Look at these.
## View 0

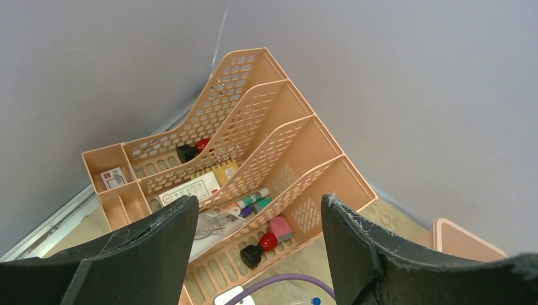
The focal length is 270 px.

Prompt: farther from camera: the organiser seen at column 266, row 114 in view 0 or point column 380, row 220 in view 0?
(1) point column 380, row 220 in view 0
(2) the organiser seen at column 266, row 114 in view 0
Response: (1)

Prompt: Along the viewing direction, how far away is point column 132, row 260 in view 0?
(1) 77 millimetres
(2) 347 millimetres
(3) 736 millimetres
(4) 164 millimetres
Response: (1)

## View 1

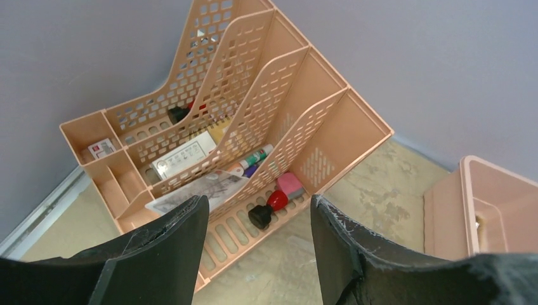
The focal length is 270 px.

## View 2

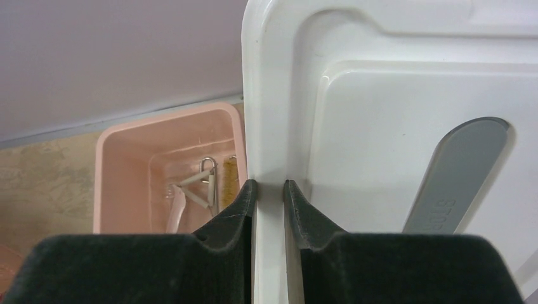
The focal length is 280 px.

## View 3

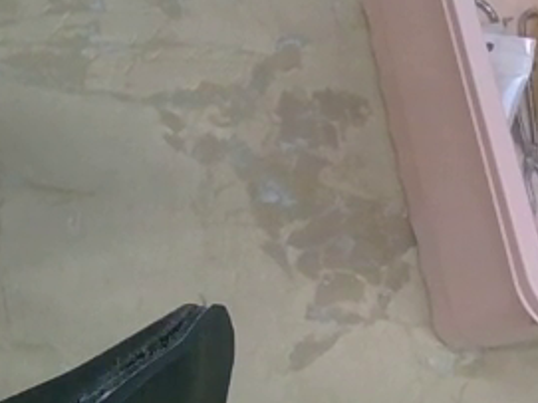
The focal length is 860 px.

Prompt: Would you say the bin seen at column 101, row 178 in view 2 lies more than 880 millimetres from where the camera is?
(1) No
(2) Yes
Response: (1)

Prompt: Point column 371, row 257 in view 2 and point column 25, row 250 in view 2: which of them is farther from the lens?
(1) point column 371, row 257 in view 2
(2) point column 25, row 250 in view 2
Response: (2)

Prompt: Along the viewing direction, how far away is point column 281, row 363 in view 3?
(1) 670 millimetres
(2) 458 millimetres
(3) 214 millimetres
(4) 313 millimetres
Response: (2)

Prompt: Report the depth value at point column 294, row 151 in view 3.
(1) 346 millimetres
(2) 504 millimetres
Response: (2)

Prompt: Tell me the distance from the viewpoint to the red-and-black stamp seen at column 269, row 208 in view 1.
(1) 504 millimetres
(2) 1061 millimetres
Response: (1)

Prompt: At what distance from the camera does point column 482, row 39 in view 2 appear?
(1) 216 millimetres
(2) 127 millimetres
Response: (2)

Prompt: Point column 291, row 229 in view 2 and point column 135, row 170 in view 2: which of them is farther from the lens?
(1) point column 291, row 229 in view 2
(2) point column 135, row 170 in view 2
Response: (2)

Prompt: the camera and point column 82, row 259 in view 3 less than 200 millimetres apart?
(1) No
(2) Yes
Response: (1)

